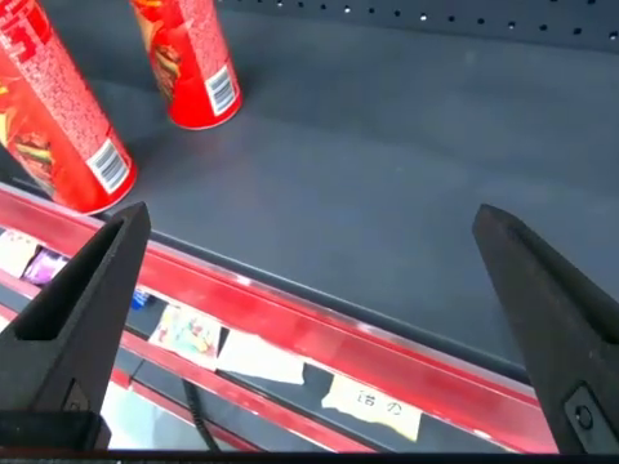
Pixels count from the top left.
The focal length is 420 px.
The estimated depth of the spot at column 270, row 268 from the camera is 0.25 m.
The lip @ column 293, row 303 sits 0.24 m from the camera.
The spot at column 578, row 377 is at a depth of 0.08 m.
The 3D distance between the lip @ column 293, row 303 and the spot at column 422, row 65 comes to 0.24 m.
Looking at the spot at column 422, row 65 and the spot at column 423, row 445, the camera sits closer to the spot at column 422, row 65.
Between the spot at column 437, row 147 and the spot at column 240, row 31, the one lying at greater depth is the spot at column 240, row 31.
From the look of it, the spot at column 302, row 132 is 0.33 m from the camera.
